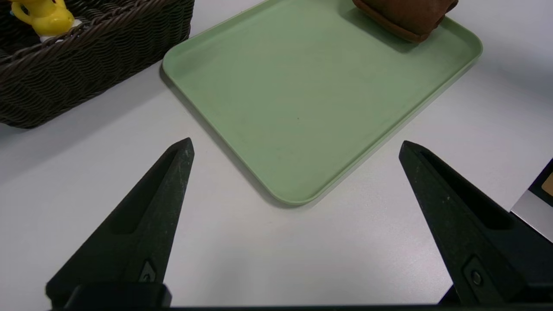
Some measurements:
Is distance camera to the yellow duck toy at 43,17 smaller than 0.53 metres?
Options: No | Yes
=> Yes
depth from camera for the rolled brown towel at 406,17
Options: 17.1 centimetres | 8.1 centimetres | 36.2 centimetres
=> 36.2 centimetres
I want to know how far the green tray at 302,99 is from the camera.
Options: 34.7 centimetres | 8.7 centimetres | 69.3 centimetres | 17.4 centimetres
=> 34.7 centimetres
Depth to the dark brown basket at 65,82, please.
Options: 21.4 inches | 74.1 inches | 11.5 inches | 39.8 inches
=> 11.5 inches
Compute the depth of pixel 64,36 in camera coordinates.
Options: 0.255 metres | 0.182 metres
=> 0.255 metres
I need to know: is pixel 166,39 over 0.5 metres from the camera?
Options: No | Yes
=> No
